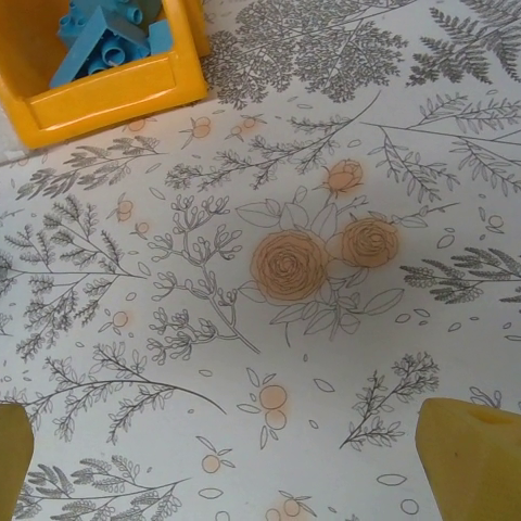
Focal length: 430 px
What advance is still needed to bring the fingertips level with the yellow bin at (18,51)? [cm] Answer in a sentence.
The remaining forward travel before the fingers are even with the yellow bin at (18,51) is 21.9 centimeters.
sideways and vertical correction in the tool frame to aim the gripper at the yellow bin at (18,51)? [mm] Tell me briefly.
Move 122 millimeters left and 79 millimeters up.
